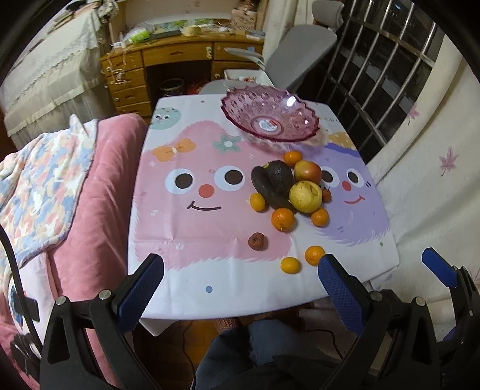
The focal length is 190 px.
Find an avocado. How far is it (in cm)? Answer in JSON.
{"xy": [279, 172], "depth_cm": 37.6}
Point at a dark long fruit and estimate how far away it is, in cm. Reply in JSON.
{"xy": [260, 182], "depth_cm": 37.8}
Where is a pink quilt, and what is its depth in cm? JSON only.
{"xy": [89, 263], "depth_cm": 40.1}
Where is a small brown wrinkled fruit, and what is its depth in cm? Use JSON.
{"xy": [257, 238], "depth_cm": 33.6}
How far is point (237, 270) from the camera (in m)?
0.328
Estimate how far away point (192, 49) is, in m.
0.881
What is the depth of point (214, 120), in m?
0.506
